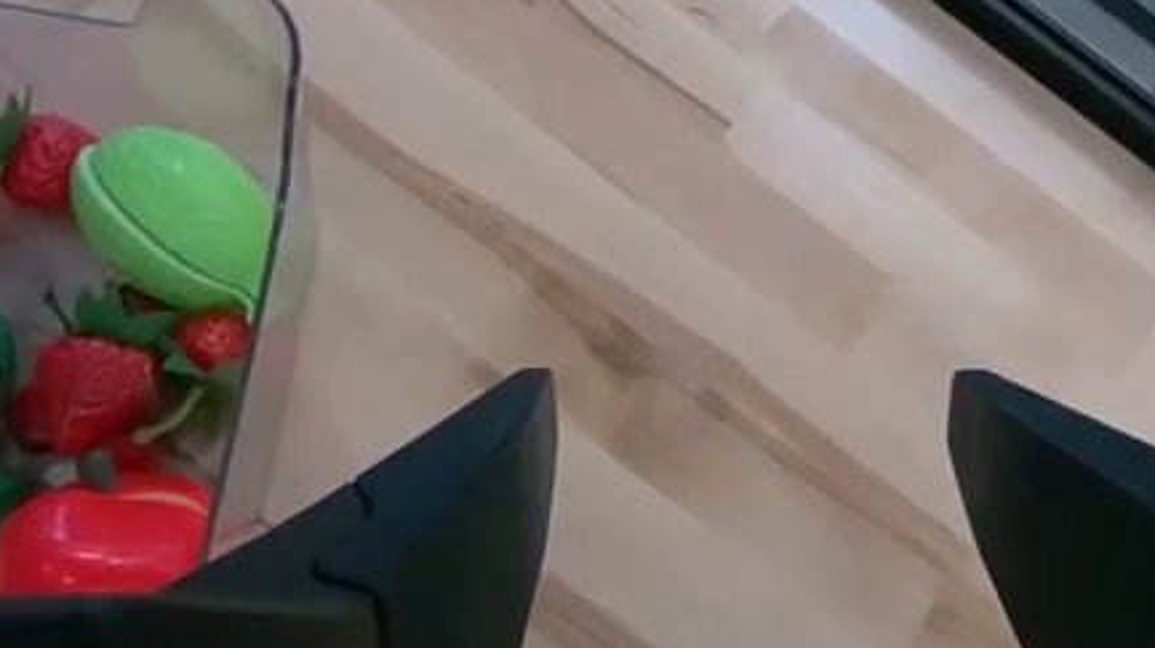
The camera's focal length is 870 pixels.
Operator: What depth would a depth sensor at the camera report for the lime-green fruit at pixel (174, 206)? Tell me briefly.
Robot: I'd estimate 26.8 centimetres.
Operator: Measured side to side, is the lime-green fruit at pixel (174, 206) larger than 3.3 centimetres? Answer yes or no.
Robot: yes
